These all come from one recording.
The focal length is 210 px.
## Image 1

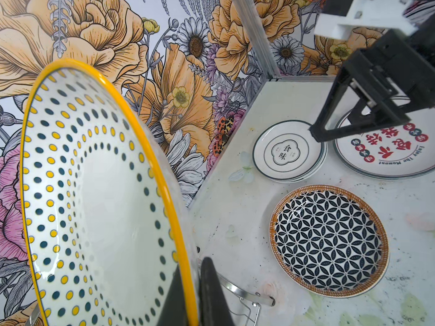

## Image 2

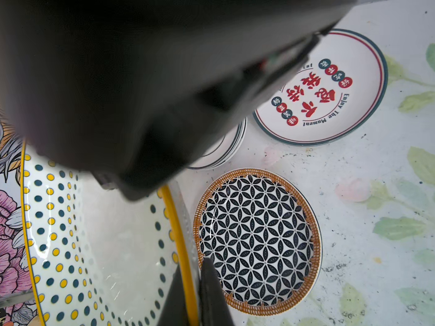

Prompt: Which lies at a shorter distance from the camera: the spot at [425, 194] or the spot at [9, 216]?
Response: The spot at [425, 194] is closer.

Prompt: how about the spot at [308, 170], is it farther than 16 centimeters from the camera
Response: Yes.

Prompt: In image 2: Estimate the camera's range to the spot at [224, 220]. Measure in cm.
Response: Maybe 39.6 centimeters.

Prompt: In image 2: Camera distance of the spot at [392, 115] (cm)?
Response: 33.3 centimeters from the camera.

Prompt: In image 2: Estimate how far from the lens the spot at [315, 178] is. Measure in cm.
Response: 36.1 centimeters from the camera.

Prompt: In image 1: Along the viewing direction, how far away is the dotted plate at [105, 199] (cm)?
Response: I'd say 15.6 centimeters.

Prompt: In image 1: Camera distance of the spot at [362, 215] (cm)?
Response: Close to 44.6 centimeters.

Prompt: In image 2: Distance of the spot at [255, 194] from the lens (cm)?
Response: It's roughly 38.0 centimeters from the lens.

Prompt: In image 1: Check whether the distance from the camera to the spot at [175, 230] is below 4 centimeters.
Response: No.

